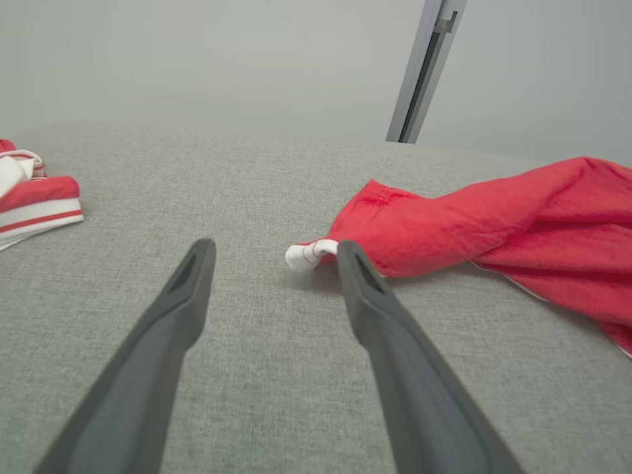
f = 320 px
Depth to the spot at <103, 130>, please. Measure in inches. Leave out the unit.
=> 13.5
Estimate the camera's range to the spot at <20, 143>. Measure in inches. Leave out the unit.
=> 11.9
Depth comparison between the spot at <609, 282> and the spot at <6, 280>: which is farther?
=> spot at <609, 282>
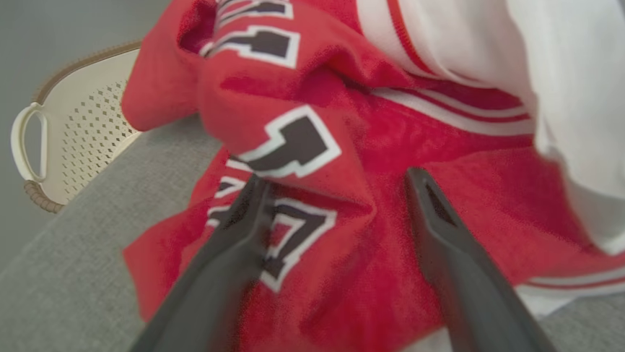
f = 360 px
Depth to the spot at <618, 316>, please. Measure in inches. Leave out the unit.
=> 4.0
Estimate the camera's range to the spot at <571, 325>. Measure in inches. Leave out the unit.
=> 4.0
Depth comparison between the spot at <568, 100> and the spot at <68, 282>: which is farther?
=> spot at <68, 282>
